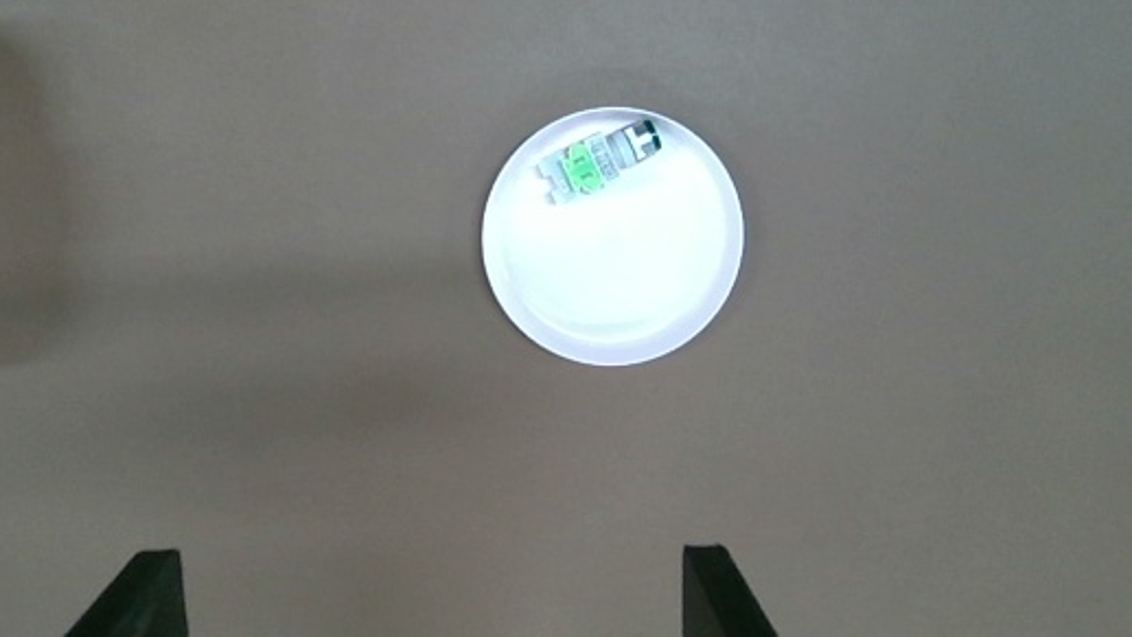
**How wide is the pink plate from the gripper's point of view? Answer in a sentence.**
The span of the pink plate from edge to edge is 0.184m.

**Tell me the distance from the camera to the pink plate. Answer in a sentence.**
The camera depth at the pink plate is 0.617m.

